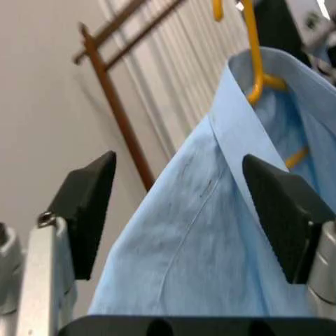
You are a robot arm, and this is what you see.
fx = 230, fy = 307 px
How far off is pixel column 3, row 146 from whoever took this picture (mm)? Roughly is fine.
515
depth from camera for pixel column 129, row 133
Report lengths in mm. Roughly is fine.
938
Checking: how far is pixel column 140, row 167 from my camera right now (mm)? Roughly is fine.
944
Distance of pixel column 8, row 158 from camera < 800 millimetres? Write 1 for yes and 0 for no.
1
Estimate the true distance between pixel column 140, row 167 and pixel column 8, row 158. Report lengths in mm. Roughly is fine.
502
